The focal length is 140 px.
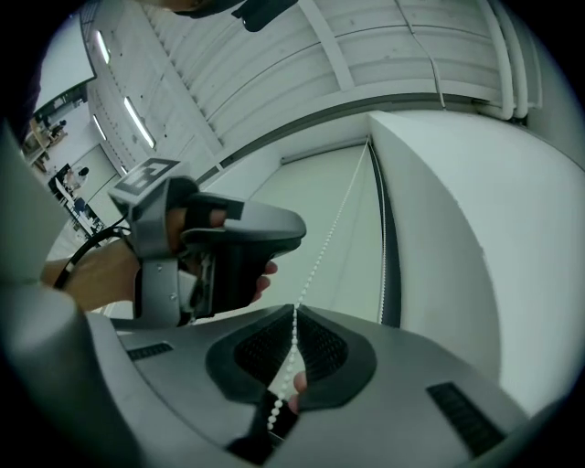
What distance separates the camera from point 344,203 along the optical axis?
490 mm

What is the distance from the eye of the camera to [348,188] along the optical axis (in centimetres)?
54.0

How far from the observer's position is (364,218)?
405mm

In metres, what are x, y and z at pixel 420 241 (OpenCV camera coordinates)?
(0.182, 0.011, 0.158)

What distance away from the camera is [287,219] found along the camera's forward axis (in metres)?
0.132

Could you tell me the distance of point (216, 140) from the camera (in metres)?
1.466

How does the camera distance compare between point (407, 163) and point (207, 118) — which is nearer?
point (407, 163)

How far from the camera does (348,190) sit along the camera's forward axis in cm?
52.6

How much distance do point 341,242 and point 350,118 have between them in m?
0.984

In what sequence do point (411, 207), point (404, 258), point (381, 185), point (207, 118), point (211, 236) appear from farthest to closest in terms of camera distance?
point (207, 118) → point (381, 185) → point (404, 258) → point (411, 207) → point (211, 236)

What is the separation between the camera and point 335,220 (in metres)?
0.443

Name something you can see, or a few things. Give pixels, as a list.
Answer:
- bead chain [294, 335]

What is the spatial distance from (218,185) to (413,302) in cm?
84.6

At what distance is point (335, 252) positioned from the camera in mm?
367

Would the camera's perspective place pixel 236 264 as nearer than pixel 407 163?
Yes

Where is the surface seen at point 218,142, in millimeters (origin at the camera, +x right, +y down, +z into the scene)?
(-983, -1214, 1500)

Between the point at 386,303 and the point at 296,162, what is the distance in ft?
3.670

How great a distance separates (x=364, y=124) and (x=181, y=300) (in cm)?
123.3
